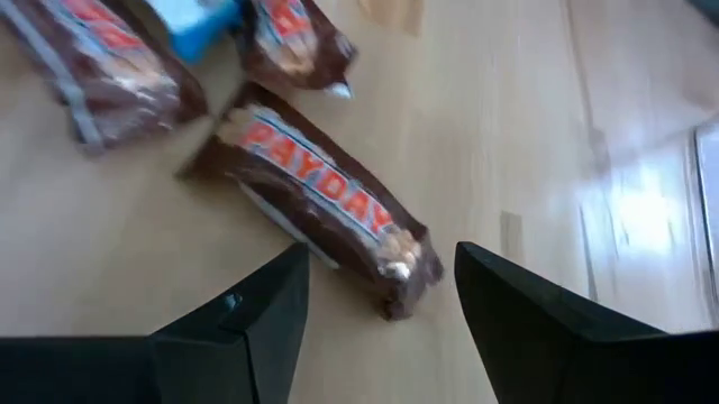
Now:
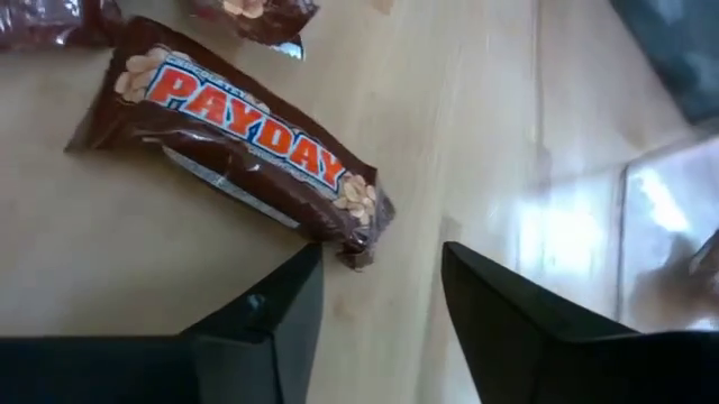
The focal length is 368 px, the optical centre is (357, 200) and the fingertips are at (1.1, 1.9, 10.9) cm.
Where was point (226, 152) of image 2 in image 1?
[287, 193]
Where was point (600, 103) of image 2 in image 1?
[652, 71]
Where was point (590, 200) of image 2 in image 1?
[658, 171]
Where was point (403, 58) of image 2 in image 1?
[440, 73]
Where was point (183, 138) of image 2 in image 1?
[256, 177]
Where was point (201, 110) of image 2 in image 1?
[274, 155]
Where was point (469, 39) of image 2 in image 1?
[500, 42]
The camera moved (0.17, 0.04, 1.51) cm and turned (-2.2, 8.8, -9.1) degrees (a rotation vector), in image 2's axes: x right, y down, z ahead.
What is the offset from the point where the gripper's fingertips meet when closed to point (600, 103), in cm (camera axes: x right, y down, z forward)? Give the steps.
Same point in image 1: (652, 71)
Lens distortion: small, but the shift is too small to rely on once the turn is undone
Depth by eye ~ 24.2 cm
Right of the camera ~ 16.2 cm
Down from the camera ~ -6.4 cm
Offset = (right, down, depth) - fingertips = (16.2, -6.4, 24.2) - (1.1, 1.9, 10.9) = (15.1, -8.3, 13.3) cm
Between the fingers? no
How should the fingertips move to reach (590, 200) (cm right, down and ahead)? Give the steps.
Same point in image 1: (658, 171)
Lens distortion: small, but the shift is too small to rely on once the turn is undone
Depth by eye ~ 20.4 cm
Right of the camera ~ 13.1 cm
Down from the camera ~ 0.0 cm
Offset = (right, down, depth) - fingertips = (13.1, 0.0, 20.4) - (1.1, 1.9, 10.9) = (12.0, -1.9, 9.5) cm
Between the fingers? no
